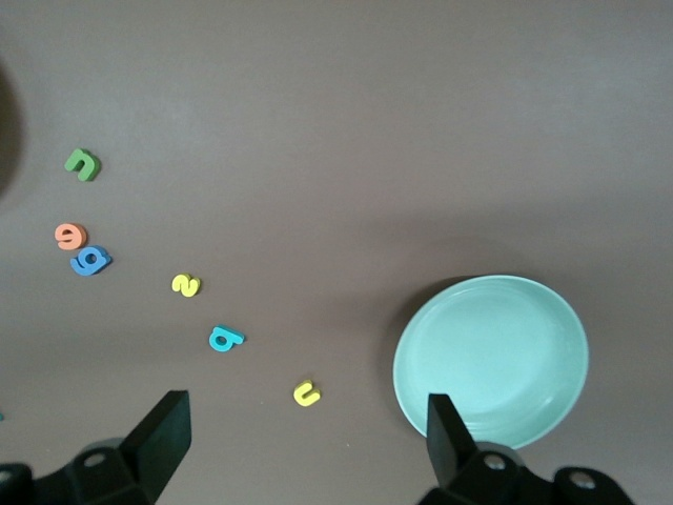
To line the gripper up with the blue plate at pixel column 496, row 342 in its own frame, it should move 17.9 cm right and 6.3 cm down.
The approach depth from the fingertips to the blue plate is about 25.4 cm.
